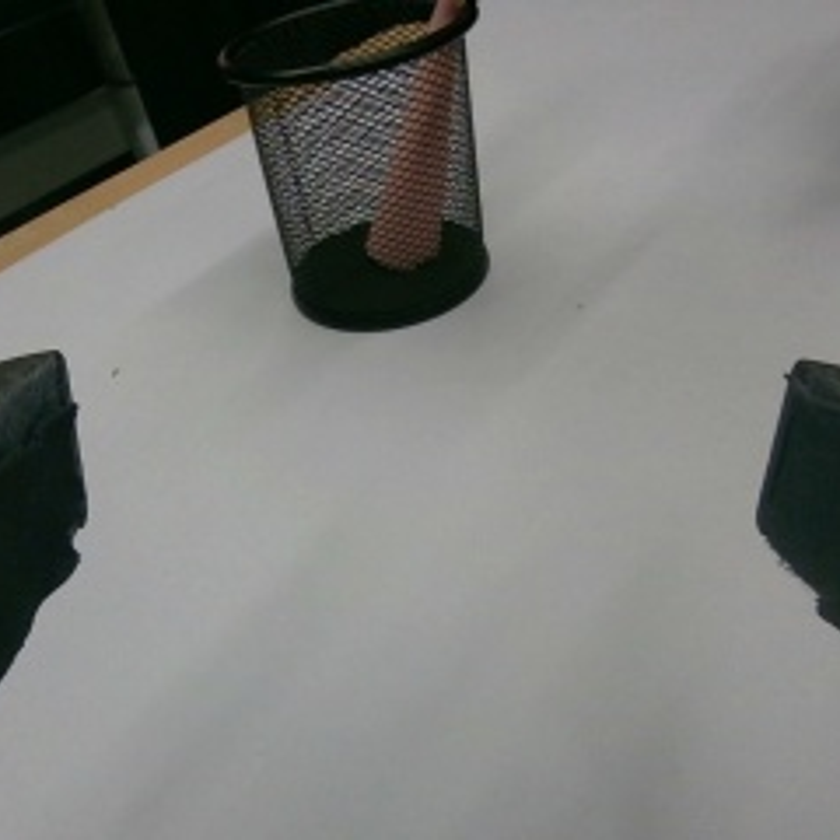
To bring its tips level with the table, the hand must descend 88 millimetres.
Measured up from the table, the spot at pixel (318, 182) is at 60 millimetres.
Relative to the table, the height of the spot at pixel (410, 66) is 93 millimetres.
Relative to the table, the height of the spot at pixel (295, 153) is 71 millimetres.
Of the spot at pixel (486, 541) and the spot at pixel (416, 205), the spot at pixel (416, 205) is higher.
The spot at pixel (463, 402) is 0 millimetres above the table.
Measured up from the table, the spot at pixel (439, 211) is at 40 millimetres.
